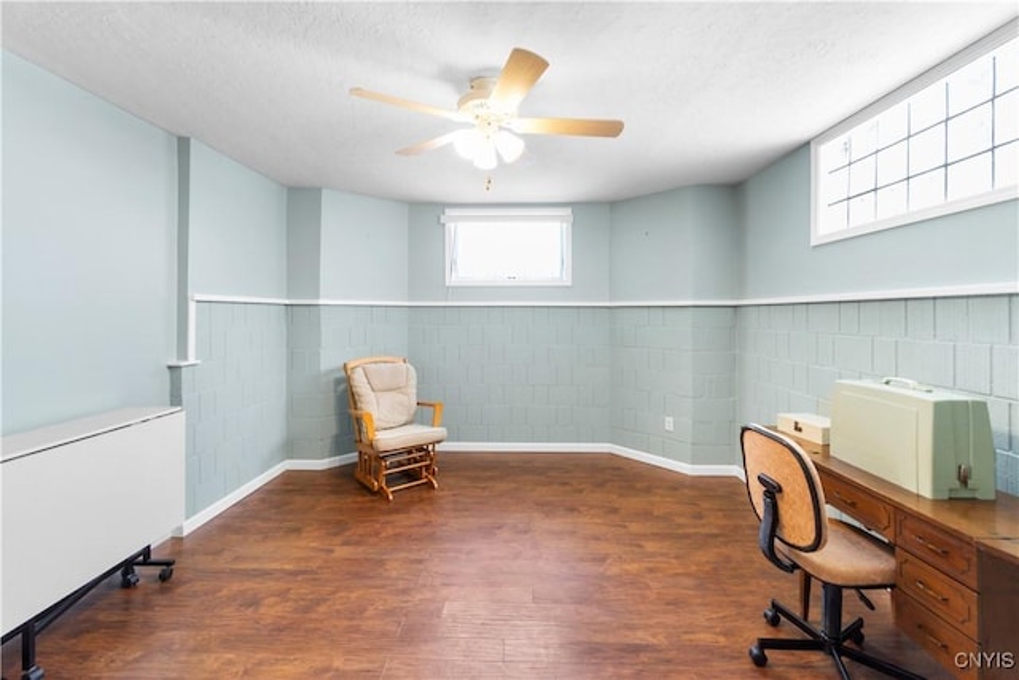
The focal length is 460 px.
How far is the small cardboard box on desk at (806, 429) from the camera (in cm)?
222.5
